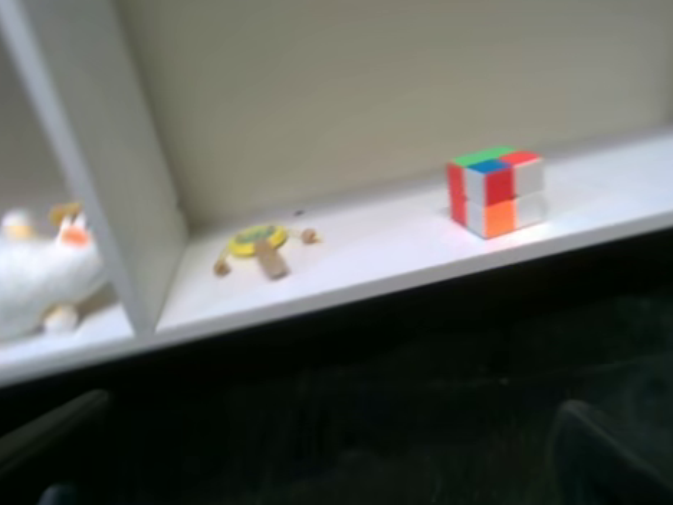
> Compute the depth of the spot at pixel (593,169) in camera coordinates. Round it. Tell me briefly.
It's roughly 16 inches from the lens.
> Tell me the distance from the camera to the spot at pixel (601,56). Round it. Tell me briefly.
18 inches from the camera.
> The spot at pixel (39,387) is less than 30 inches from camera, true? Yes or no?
Yes.
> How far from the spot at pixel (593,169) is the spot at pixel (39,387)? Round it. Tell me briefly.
Best guess: 21 inches.
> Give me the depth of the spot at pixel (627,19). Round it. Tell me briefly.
About 18 inches.
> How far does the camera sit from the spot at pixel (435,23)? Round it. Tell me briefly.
The spot at pixel (435,23) sits about 17 inches away.
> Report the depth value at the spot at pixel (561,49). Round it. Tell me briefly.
Roughly 18 inches.
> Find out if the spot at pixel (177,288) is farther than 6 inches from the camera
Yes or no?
Yes.
